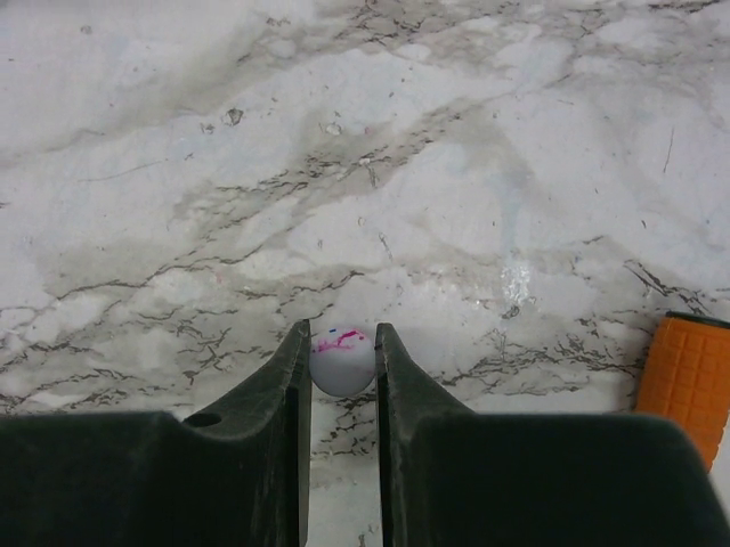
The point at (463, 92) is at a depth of 0.183 meters.
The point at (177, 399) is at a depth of 0.176 meters.
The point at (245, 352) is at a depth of 0.177 meters.
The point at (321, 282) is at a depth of 0.178 meters.
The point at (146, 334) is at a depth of 0.177 meters.
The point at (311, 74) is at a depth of 0.184 meters.
